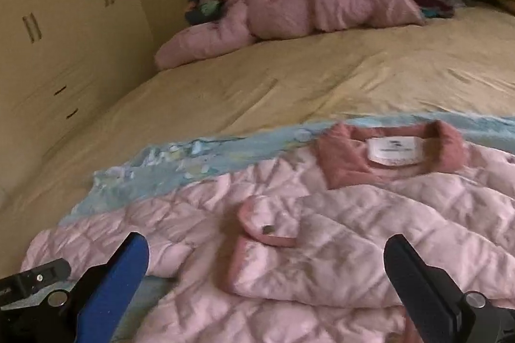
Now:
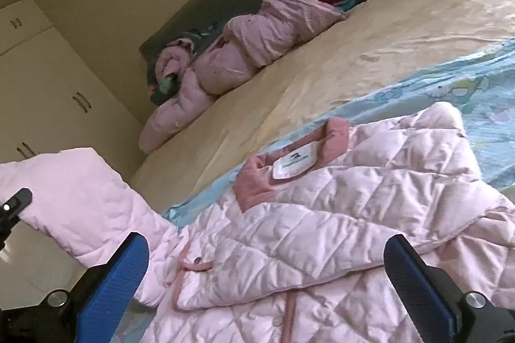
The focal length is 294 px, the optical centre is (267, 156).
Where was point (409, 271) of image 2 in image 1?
on the gripper
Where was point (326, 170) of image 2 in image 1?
[457, 178]
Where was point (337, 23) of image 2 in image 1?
[414, 25]
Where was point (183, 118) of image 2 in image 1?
[217, 47]
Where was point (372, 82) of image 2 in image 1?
[466, 103]
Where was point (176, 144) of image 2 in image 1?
[198, 71]
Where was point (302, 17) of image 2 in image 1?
[386, 3]
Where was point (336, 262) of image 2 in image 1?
[480, 286]
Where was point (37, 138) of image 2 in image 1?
[46, 14]
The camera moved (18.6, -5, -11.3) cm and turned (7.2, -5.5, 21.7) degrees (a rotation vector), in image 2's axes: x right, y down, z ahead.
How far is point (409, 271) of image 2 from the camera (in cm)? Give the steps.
Match in image 1: it moves with the camera, so can't triangulate
Estimated depth ≈ 8.5 cm
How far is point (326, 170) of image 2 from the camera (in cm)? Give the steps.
Match in image 1: (457, 178)
Lens distortion: too large to triangulate
Estimated depth ≈ 39.9 cm
